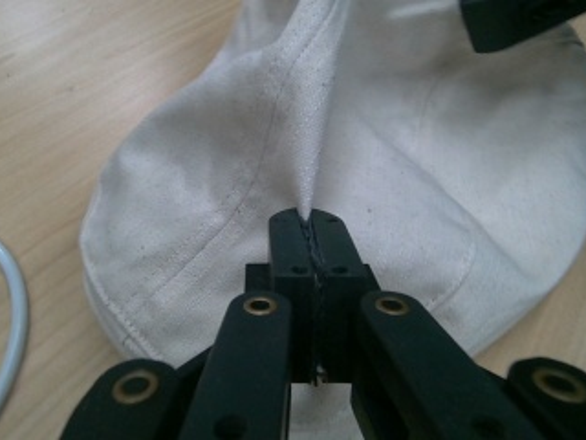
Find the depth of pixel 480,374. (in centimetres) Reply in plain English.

Roughly 5.6 cm from the viewpoint.

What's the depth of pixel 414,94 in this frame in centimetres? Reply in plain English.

It's about 18.5 cm away.

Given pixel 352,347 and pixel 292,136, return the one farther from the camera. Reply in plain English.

Pixel 292,136 is the more distant one.

